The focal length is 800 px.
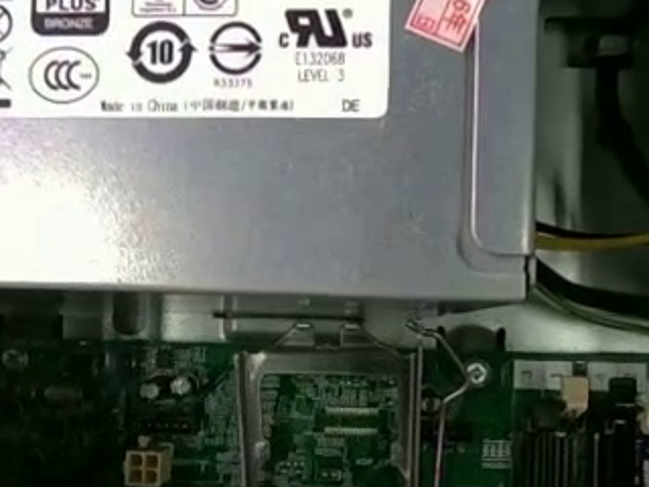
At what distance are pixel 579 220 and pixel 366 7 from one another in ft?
0.54

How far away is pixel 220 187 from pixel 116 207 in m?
0.01

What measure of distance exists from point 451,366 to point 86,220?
0.504 feet

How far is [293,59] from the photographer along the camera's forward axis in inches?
3.53

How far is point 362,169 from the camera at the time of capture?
0.09 meters

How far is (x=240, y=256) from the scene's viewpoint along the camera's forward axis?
88 mm

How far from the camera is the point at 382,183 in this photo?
88 mm

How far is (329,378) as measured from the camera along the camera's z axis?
225mm

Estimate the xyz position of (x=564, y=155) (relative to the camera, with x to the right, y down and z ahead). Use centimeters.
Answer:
(7.1, -2.6, 24.1)

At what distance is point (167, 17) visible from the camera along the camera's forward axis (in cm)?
9.1

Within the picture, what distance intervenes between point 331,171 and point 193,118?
0.053 feet

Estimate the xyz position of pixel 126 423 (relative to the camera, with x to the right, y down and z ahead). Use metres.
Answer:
(-0.057, 0.052, 0.227)

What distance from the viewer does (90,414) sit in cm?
22.8

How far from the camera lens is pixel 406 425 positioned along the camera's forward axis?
0.22 meters

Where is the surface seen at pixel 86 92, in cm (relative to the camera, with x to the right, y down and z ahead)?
(-2.6, -1.7, 9.1)

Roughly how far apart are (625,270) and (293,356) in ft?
0.33

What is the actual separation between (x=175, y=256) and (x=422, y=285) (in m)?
0.03

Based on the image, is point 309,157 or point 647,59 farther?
point 647,59

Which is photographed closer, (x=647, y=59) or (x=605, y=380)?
(x=605, y=380)

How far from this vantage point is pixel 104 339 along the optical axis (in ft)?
0.77

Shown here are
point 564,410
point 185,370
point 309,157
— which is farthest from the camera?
point 185,370

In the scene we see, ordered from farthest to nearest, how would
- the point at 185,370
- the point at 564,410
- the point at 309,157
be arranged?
the point at 185,370
the point at 564,410
the point at 309,157
